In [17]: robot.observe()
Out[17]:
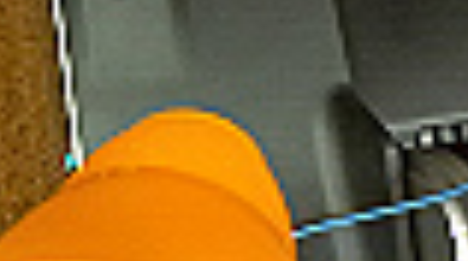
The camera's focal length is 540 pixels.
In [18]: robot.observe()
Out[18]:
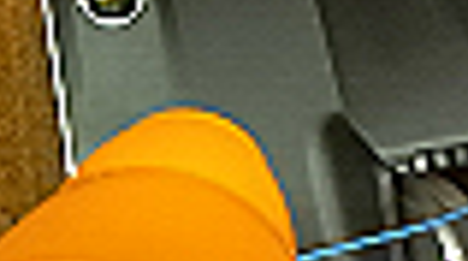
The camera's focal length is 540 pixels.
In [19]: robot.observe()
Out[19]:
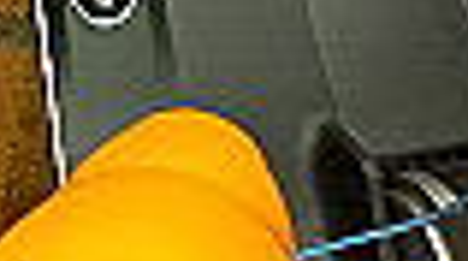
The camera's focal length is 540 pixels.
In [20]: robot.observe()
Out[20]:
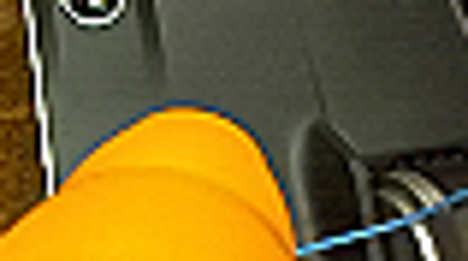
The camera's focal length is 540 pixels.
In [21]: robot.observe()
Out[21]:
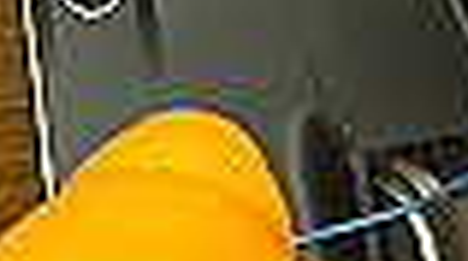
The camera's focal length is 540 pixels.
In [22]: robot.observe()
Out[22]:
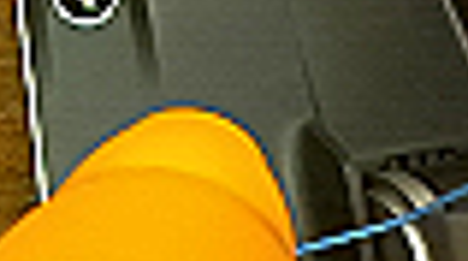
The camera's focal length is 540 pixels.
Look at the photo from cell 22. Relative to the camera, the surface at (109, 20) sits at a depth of 42.9 centimeters.
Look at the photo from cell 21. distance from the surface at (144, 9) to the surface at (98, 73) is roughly 6.9 centimeters
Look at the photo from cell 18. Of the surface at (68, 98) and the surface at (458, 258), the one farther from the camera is the surface at (68, 98).
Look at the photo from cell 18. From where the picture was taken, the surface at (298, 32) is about 45.1 centimeters away.
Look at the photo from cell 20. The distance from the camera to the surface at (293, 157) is 44.6 centimeters.
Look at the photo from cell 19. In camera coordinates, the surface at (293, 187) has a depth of 43.9 centimeters.
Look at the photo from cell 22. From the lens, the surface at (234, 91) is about 44.1 centimeters away.
